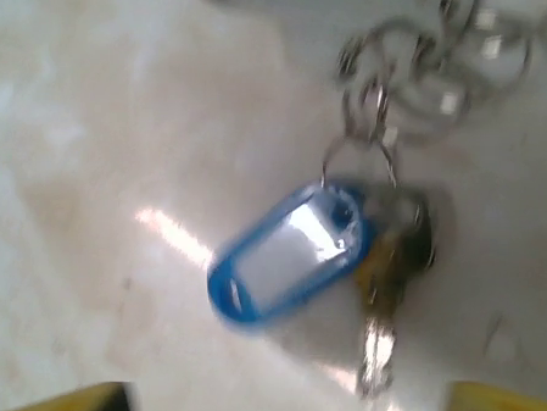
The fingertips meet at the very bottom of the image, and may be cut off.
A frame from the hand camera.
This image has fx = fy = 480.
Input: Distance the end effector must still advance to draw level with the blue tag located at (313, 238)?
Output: 2.9 cm
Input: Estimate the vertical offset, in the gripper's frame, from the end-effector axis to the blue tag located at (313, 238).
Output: 2.2 cm up
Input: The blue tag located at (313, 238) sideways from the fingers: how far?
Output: 0.6 cm to the right
